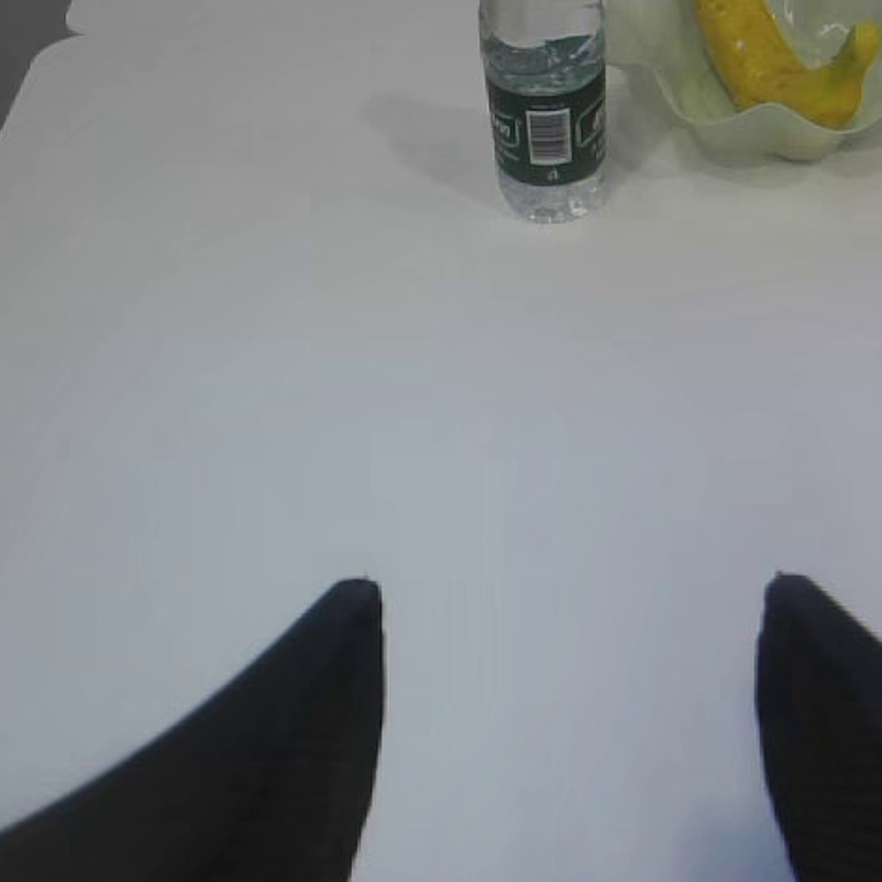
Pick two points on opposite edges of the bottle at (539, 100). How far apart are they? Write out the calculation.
Physical span ≈ 5.5 cm
Opposite edges: (489, 100), (604, 100)
Span in the image = 604 - 489 = 115 px
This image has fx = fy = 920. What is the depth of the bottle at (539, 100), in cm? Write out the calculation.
Distance = focal length · physical span / span in the image = 920 · 5.5 / 115 = 44.0 cm
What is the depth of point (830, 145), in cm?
48.2
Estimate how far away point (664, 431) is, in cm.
39.9
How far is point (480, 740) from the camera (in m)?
0.322
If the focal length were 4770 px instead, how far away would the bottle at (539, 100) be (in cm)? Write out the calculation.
Distance = focal length · physical span / span in the image = 4770 · 5.5 / 115 = 228.1 cm
